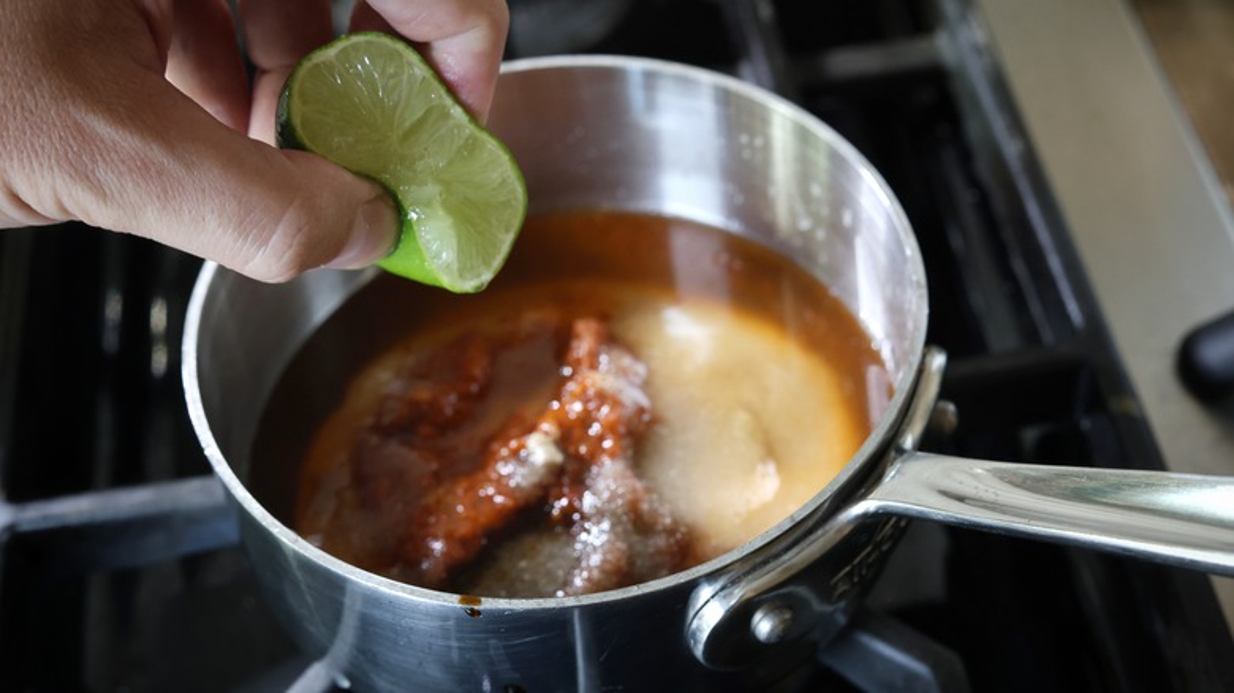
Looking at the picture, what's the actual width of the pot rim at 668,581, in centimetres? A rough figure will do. 14 cm
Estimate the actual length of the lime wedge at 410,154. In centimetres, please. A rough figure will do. 6 cm
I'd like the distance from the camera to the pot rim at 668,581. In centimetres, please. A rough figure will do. 35 cm
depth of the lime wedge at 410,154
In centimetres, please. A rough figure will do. 41 cm
